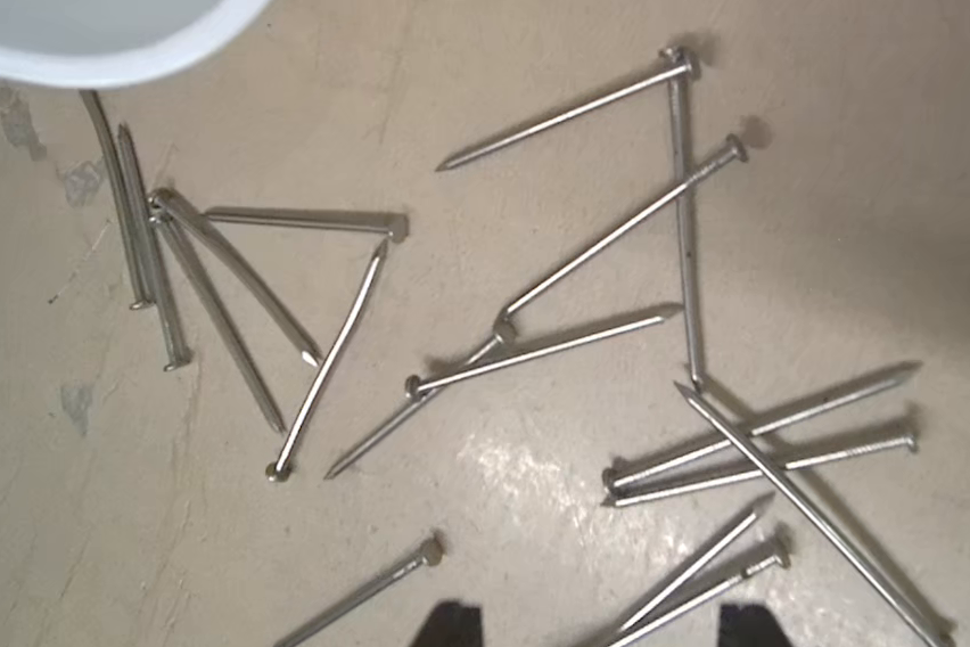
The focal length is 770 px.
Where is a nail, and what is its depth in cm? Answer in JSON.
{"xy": [683, 65], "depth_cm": 17.5}
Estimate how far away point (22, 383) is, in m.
0.271
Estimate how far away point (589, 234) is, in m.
0.187
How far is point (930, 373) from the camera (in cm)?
15.9
